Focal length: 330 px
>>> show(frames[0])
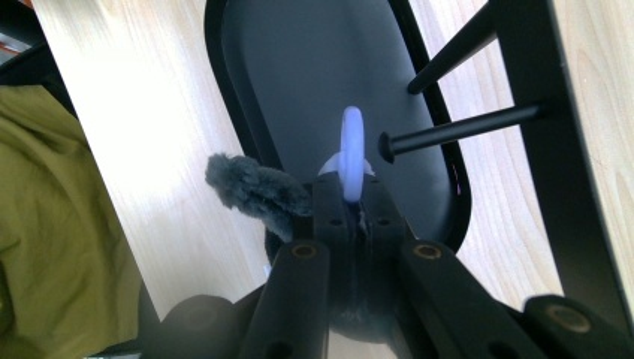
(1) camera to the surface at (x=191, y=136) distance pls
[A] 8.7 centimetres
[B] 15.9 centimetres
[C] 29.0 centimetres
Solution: C
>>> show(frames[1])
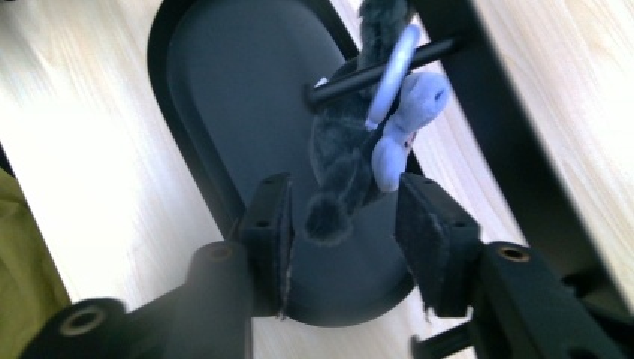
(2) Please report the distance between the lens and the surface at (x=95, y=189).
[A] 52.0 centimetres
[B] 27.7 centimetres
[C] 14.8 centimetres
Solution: B
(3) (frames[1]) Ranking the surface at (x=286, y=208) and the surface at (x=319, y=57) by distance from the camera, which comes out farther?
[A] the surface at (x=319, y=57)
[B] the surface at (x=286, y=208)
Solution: A
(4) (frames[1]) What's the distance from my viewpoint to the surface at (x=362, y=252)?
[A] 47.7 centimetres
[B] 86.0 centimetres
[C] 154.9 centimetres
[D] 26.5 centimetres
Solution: D
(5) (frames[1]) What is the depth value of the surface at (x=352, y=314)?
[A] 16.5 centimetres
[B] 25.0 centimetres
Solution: B
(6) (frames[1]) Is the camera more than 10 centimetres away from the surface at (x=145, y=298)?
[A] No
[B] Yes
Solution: B
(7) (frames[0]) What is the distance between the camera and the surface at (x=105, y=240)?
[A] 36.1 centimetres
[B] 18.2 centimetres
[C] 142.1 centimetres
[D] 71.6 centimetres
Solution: A
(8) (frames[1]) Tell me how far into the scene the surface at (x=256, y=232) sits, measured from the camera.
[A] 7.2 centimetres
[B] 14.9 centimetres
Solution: A
